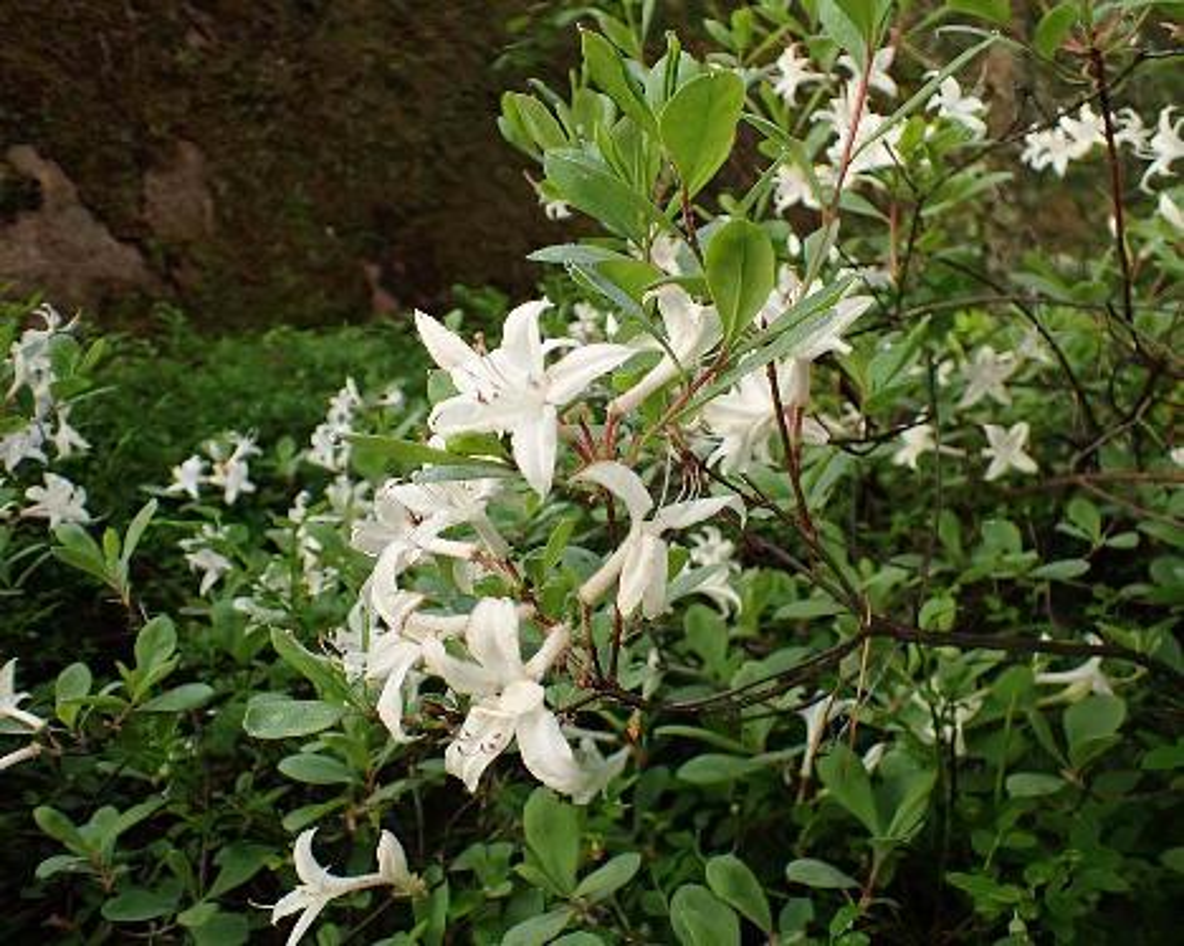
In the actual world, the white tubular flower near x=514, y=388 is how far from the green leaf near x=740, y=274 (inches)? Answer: Approximately 2.1 inches.
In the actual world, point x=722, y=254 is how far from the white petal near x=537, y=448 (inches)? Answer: Approximately 2.2 inches.
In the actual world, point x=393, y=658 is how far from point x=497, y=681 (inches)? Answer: Approximately 1.1 inches.
